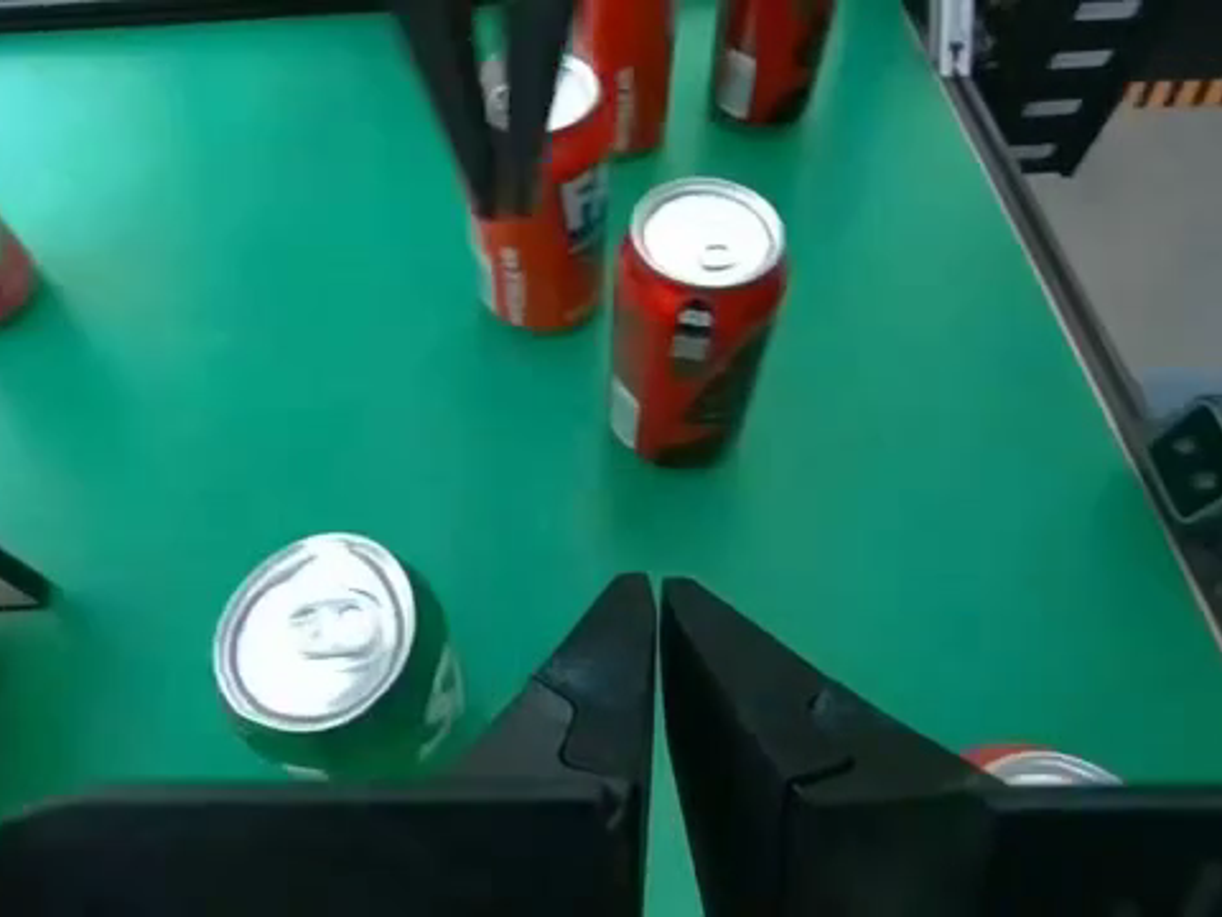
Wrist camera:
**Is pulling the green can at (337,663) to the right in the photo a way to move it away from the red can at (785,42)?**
No.

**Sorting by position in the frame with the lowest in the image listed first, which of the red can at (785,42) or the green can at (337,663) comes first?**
The green can.

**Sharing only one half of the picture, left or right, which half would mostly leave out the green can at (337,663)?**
Right.

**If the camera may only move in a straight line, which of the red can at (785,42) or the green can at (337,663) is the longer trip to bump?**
The red can.

